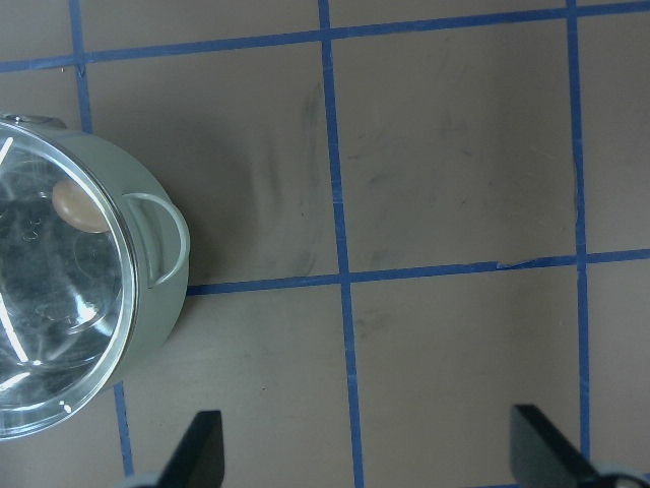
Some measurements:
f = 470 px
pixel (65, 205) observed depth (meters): 0.40
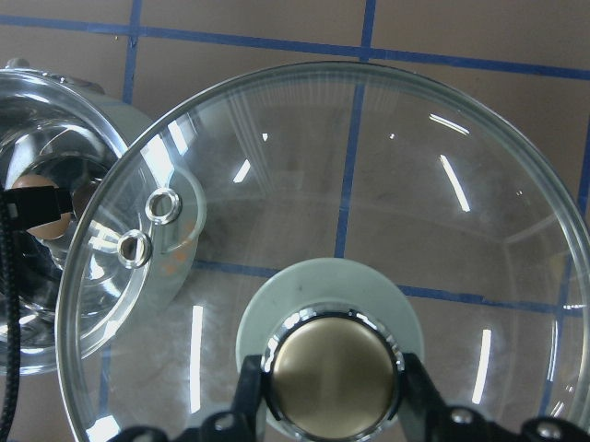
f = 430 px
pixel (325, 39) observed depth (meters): 0.43
